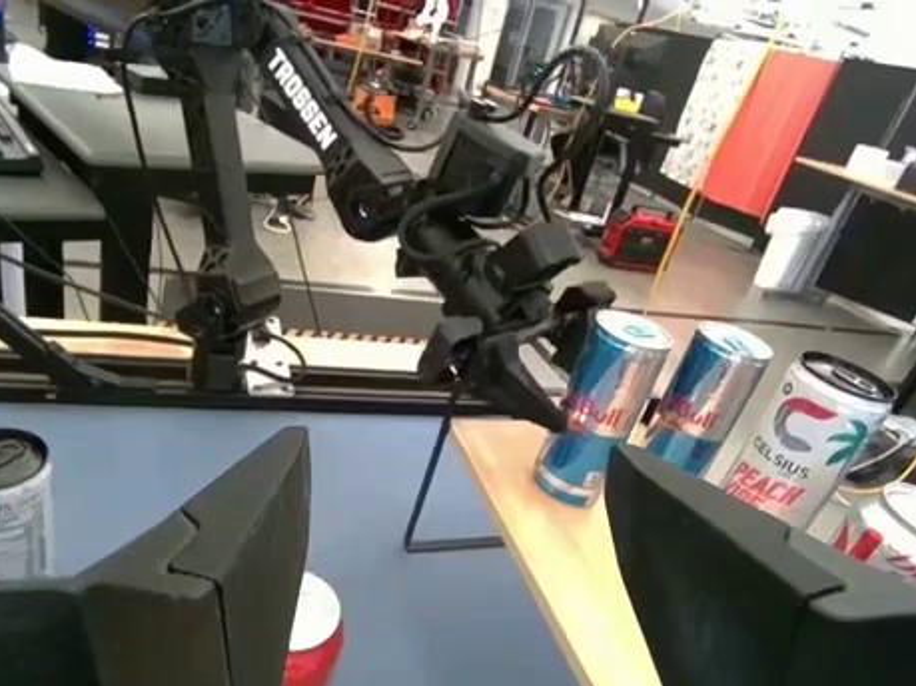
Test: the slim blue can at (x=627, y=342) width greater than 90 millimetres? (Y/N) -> N
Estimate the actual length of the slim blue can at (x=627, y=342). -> approximately 140 millimetres
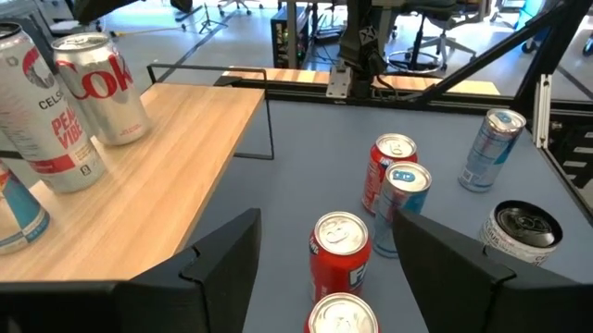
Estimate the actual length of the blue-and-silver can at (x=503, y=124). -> approximately 144 millimetres
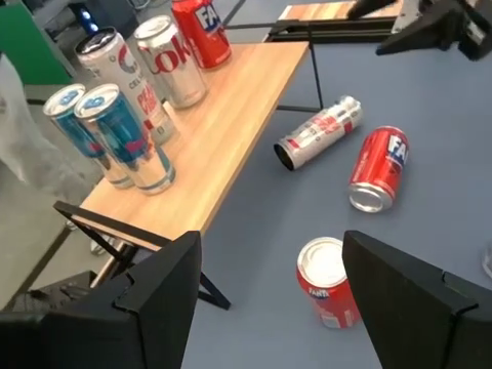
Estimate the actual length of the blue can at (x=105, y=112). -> approximately 126 millimetres
